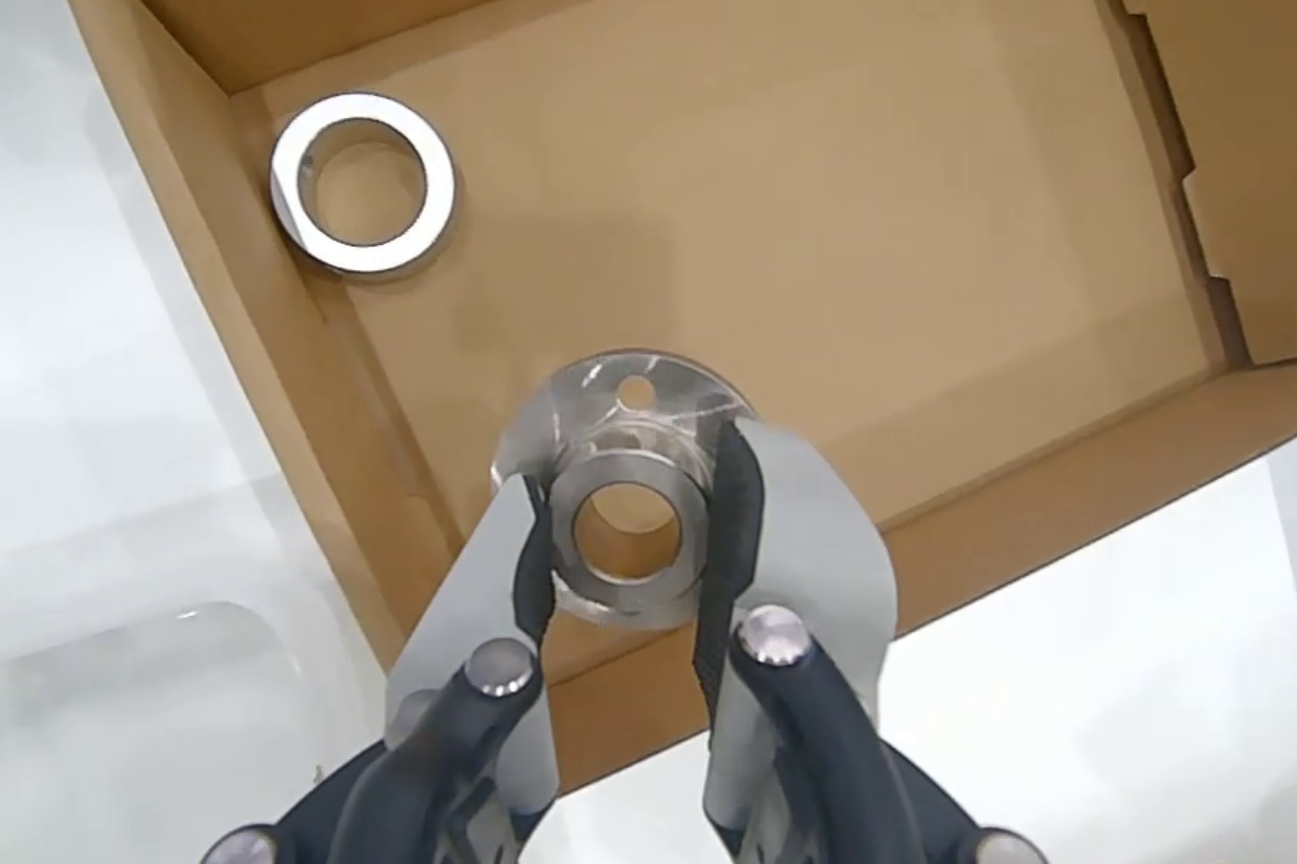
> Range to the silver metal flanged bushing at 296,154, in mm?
around 198 mm
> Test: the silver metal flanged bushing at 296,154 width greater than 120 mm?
nope
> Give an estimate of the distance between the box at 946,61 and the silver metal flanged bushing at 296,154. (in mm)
around 214 mm
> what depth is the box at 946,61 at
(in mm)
around 237 mm
